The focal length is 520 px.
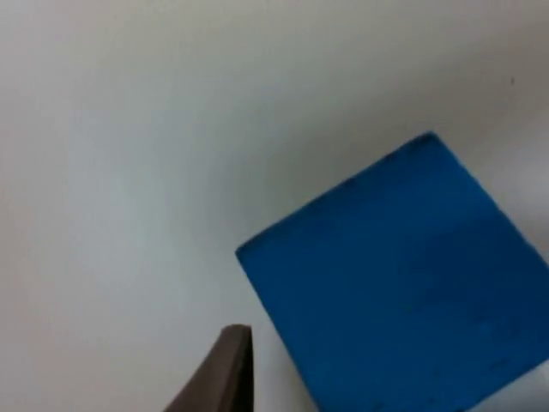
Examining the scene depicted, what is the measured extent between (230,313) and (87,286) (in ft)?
0.160

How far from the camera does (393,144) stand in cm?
16.4

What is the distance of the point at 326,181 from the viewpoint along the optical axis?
0.164m

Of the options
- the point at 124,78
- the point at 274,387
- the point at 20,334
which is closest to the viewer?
the point at 274,387

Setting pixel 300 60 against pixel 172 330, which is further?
pixel 300 60

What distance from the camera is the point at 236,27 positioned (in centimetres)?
19.2

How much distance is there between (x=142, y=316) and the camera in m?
0.161

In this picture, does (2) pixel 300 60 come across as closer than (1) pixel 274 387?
No

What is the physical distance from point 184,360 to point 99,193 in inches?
2.61

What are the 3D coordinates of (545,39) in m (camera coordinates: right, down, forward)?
(0.085, -0.057, 0.165)

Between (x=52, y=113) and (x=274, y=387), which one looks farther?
(x=52, y=113)

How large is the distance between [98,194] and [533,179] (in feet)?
0.451

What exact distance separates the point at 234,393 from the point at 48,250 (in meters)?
0.115

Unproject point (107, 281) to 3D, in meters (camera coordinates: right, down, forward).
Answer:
(-0.053, 0.019, 0.167)

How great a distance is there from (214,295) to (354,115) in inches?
2.87

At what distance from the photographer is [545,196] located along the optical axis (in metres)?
0.148

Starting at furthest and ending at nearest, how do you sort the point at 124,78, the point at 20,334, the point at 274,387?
the point at 124,78 → the point at 20,334 → the point at 274,387

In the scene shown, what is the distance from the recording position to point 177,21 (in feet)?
0.655

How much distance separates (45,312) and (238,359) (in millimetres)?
97

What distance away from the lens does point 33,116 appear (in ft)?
0.650

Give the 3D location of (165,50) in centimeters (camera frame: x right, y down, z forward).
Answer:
(-4.0, -6.4, 19.6)

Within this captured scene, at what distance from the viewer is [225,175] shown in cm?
17.2

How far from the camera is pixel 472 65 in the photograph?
16.7 centimetres
